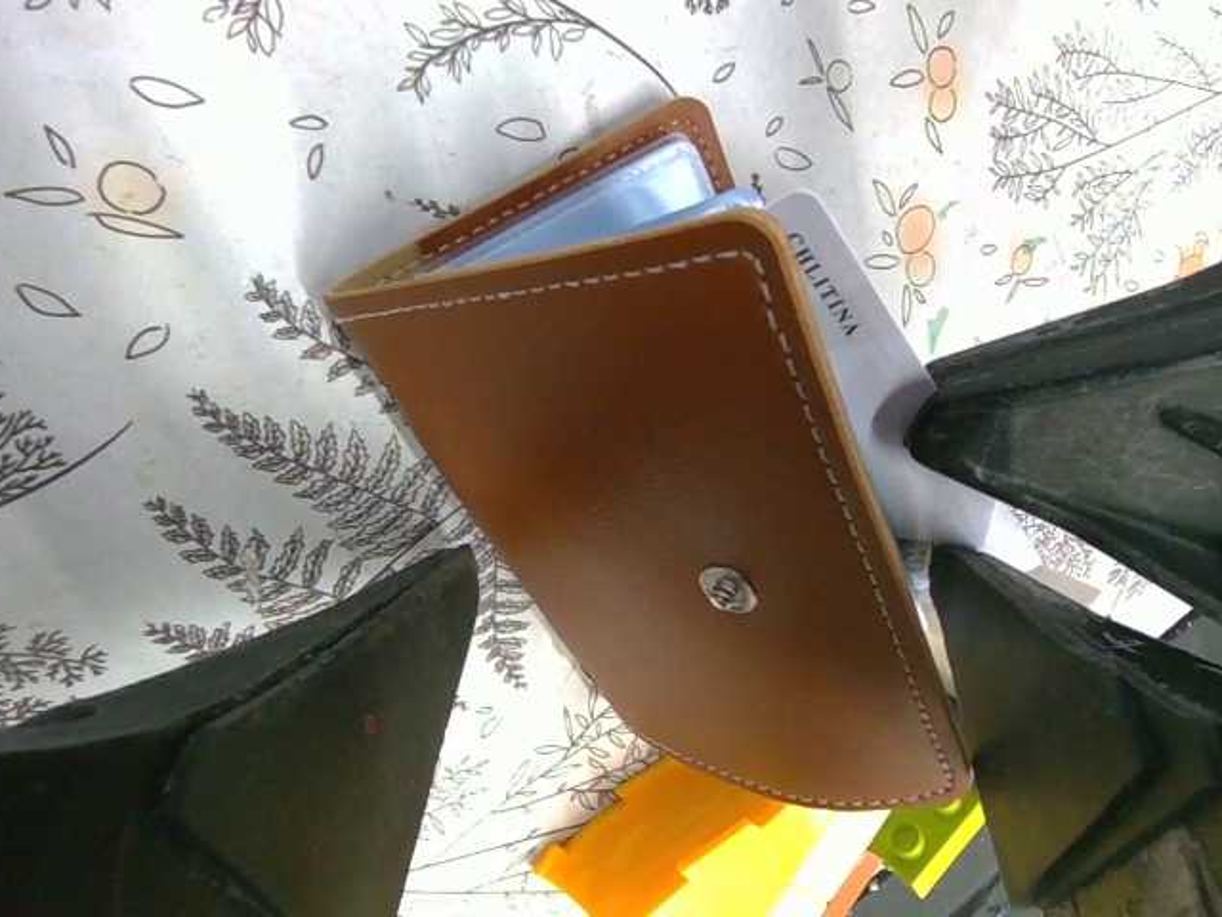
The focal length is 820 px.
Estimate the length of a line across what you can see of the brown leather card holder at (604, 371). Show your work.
Physical size ≈ 12.4 cm
Opposite edges: (514, 190), (851, 807)
Apparent size = sqrt((851 - 514)^2 + (807 - 190)^2) = 703 px
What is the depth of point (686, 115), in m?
0.16
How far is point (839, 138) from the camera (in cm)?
17.9
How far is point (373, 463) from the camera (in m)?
0.14
